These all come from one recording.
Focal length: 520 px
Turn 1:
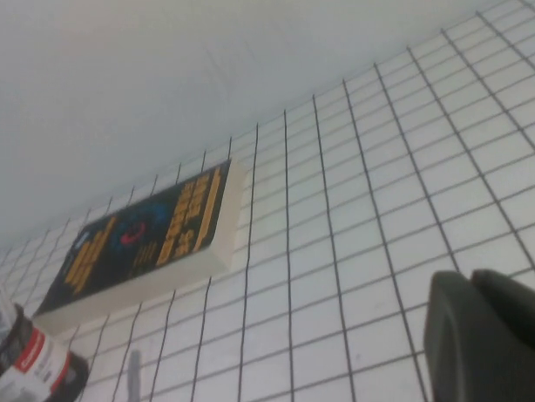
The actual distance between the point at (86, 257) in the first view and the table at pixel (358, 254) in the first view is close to 15.3 inches.
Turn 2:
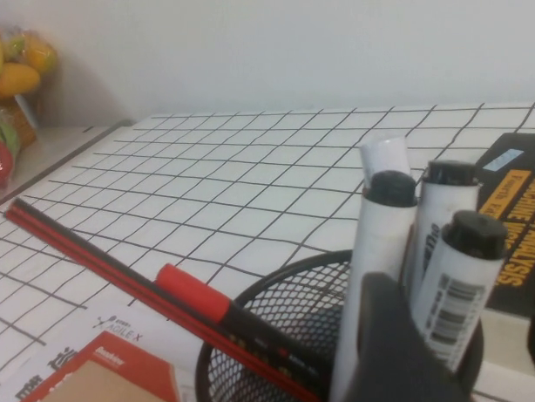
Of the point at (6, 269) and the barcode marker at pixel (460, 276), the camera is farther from the point at (6, 269).
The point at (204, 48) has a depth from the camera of 29.7 inches.
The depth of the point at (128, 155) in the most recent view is 29.6 inches.
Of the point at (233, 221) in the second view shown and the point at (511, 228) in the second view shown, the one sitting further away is the point at (233, 221) in the second view shown.
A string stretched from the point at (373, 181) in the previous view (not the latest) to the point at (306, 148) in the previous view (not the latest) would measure 5.7 inches.
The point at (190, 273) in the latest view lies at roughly 16.5 inches from the camera.
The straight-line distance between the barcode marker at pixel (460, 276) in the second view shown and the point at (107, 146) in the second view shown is 30.4 inches.
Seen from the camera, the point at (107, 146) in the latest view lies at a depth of 32.7 inches.
